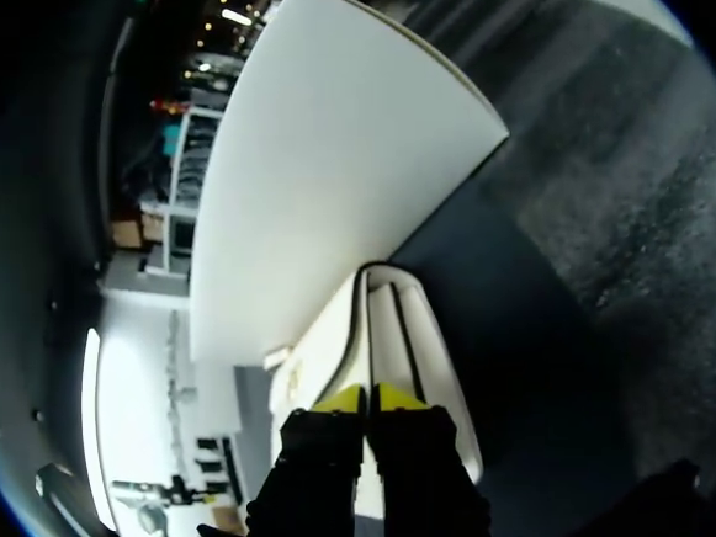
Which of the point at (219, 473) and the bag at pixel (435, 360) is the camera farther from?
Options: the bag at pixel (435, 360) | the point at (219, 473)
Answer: the point at (219, 473)
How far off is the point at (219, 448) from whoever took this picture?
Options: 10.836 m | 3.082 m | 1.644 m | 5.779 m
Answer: 1.644 m
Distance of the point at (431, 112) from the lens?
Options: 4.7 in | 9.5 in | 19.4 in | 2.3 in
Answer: 4.7 in
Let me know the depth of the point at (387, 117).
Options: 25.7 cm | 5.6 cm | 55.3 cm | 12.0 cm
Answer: 12.0 cm
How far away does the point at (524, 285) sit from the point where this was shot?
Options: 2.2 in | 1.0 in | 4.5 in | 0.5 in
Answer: 4.5 in
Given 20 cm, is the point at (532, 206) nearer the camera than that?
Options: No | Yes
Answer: Yes
